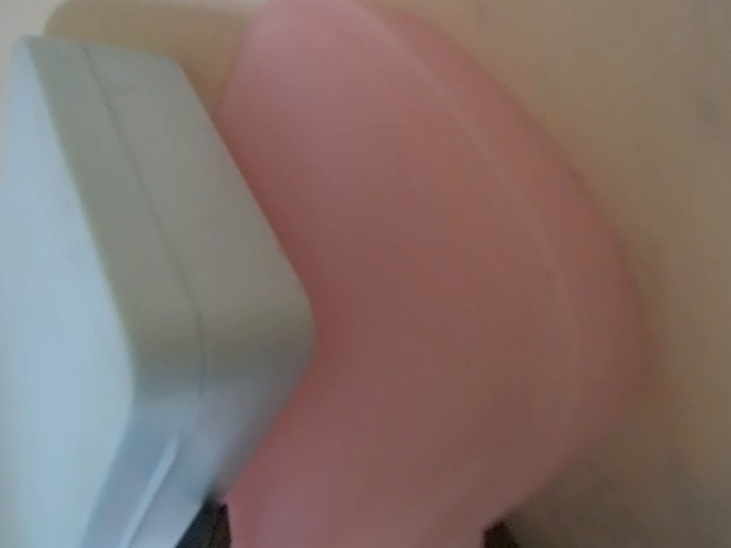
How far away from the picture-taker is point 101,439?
0.260 feet

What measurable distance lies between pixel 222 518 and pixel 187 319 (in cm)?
3.6

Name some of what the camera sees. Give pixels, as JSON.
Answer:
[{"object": "pink pencil case", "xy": [422, 273]}]

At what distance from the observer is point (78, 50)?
3.42 inches

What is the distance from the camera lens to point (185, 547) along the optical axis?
0.280ft

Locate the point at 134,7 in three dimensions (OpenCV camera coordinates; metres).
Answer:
(-0.038, -0.041, 0.087)

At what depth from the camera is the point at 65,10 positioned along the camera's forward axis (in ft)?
0.287

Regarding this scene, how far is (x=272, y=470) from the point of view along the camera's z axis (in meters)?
0.100

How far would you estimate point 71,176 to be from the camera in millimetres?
77

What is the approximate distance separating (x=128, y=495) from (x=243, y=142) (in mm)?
52

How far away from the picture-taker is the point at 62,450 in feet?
0.306

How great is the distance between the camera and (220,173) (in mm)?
86

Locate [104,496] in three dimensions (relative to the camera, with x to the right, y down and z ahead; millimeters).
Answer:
(-38, 29, 83)

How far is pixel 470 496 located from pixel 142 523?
0.050 metres

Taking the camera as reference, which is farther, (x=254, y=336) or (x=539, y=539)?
(x=539, y=539)

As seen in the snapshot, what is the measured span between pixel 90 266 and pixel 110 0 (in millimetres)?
42
